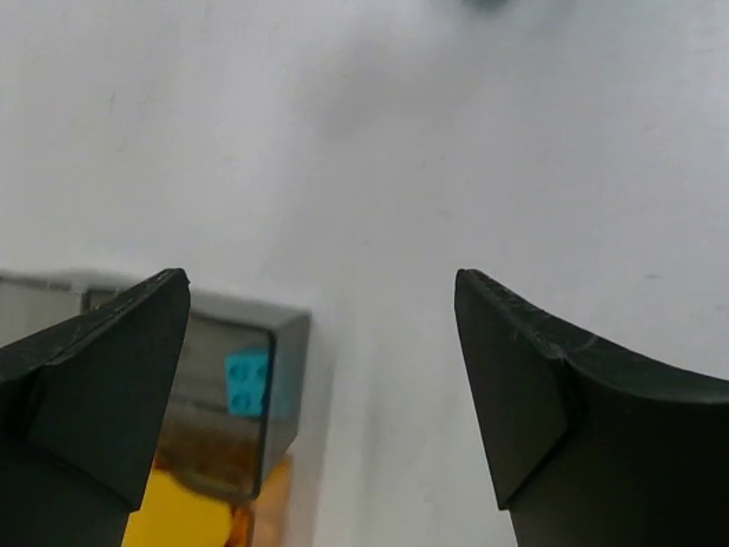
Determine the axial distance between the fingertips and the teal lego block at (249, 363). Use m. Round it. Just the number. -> 0.04
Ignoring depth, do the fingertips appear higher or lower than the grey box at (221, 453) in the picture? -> higher
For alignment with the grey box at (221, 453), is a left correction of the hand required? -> yes
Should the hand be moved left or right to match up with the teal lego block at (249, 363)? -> left
